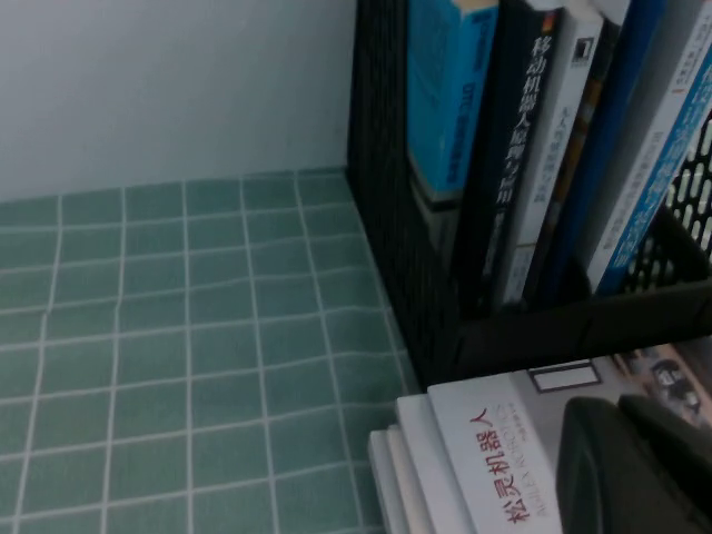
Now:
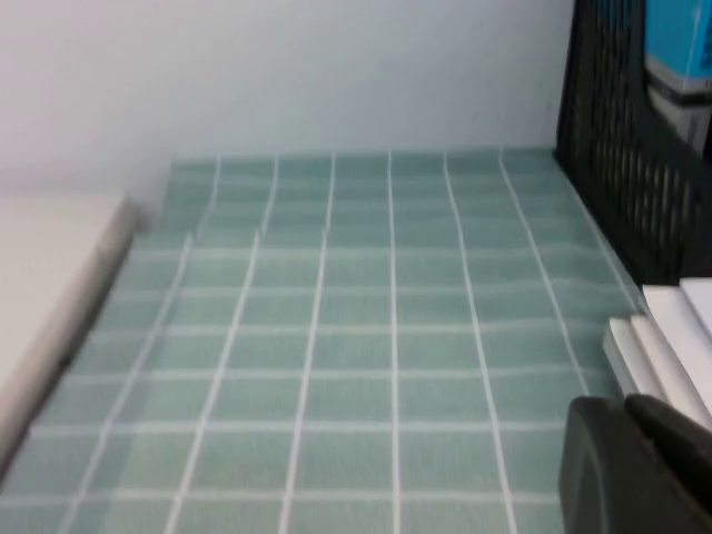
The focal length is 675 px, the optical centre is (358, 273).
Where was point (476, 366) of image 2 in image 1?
[264, 473]
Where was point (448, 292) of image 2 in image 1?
[242, 376]
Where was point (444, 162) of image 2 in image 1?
[240, 193]
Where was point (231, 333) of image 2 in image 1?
[26, 460]
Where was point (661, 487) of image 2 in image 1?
on the gripper
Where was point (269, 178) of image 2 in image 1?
[54, 228]
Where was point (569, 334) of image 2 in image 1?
[345, 423]
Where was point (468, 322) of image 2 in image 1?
[259, 415]
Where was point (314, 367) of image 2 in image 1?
[111, 497]
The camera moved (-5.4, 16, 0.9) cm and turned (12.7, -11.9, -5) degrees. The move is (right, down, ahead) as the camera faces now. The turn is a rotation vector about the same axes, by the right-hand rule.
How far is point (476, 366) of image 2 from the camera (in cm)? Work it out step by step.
In image 1: (264, 473)
Lens distortion: small
Without the rotation = (264, 473) rotated by (-12.7, 11.9, 5) degrees = (378, 644)
Disparity in y = 644 - 366 = 278 px
Pixels from centre = 644 - 273 = 371 px
Depth = (focal length * move down - pixels from centre * move ahead) / disparity = (675 * 16 - 371 * 0.9) / 278 = (10800 - 333.9) / 278 = 10466.1 / 278 = 37.6 cm
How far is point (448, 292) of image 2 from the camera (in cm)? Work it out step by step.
In image 1: (242, 376)
Lens distortion: small
Without the rotation = (242, 376) rotated by (-12.7, 11.9, 5) degrees = (365, 529)
Disparity in y = 529 - 292 = 237 px
Pixels from centre = 529 - 273 = 256 px
Depth = (focal length * move down - pixels from centre * move ahead) / disparity = (675 * 16 - 256 * 0.9) / 237 = (10800 - 230.4) / 237 = 10569.6 / 237 = 44.6 cm
